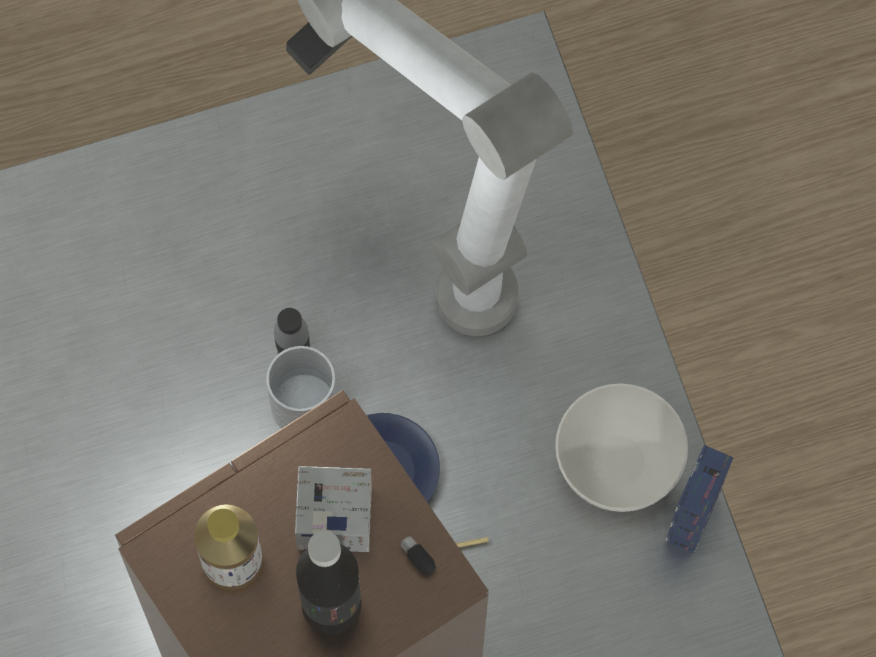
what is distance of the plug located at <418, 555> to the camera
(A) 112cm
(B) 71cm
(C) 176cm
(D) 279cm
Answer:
D
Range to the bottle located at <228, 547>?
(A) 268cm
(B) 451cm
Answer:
A
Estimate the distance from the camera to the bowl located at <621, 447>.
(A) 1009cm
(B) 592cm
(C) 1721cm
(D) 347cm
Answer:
D
